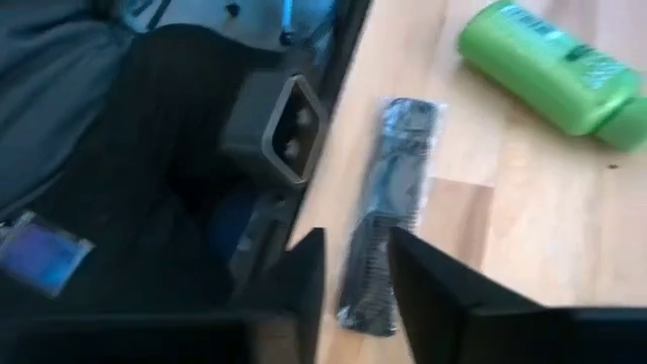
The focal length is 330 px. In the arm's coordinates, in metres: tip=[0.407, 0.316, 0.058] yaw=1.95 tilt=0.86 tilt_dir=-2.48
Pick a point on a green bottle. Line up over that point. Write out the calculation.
Green bottle: pixel (578, 86)
Where the gripper would land: (389, 273)
Error right in the image ≈ 0.097 m
Error up in the image ≈ 0.076 m
Image right, in the arm's axes = (cos(yaw), sin(yaw)) = (cos(1.95), sin(1.95)) = (-0.370, 0.929)
Image up, in the arm's axes = (-sin(yaw), cos(yaw)) = (-0.929, -0.370)
Move = error right × image right + error up × image up = 0.097 × (-0.370, 0.929) + 0.076 × (-0.929, -0.370) = (-0.106, 0.062) m
New position = tip + move = (0.407, 0.316) + (-0.106, 0.062) = (0.301, 0.378) m
Length of the move = √((-0.106)² + 0.062²) = 0.123 m
Already lined up (within 0.02 m)? 0.123 ≥ 0.02, so no
